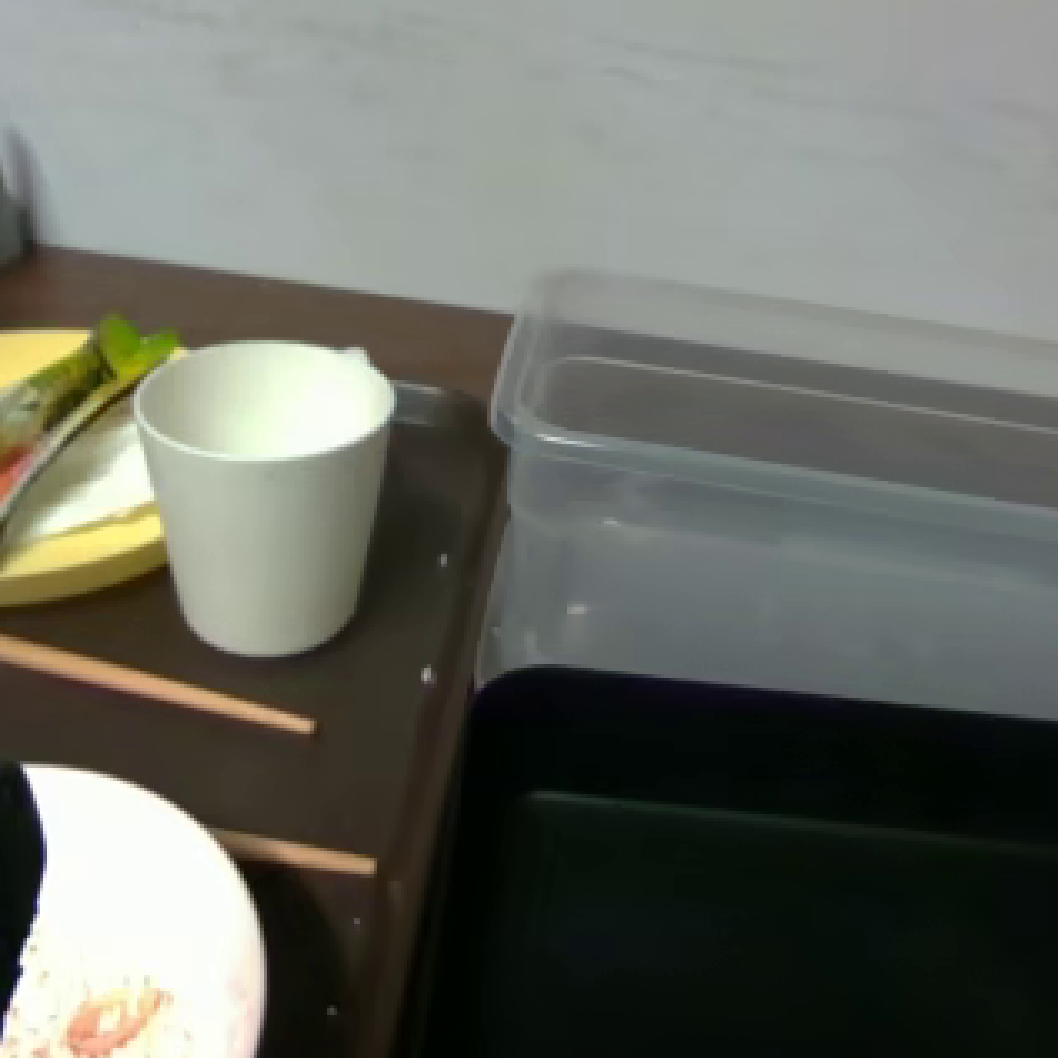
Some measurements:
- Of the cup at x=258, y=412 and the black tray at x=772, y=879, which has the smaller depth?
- Measured from the camera, the closer of the cup at x=258, y=412 and the black tray at x=772, y=879 is the black tray.
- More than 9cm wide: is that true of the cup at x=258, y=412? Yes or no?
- No
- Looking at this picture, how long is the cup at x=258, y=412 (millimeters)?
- Measured end to end, the cup at x=258, y=412 is approximately 102mm.
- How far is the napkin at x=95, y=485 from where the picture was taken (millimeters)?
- The napkin at x=95, y=485 has a depth from the camera of 411mm.
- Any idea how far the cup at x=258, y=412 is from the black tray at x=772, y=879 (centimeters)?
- The cup at x=258, y=412 and the black tray at x=772, y=879 sit about 21.5cm from each other.
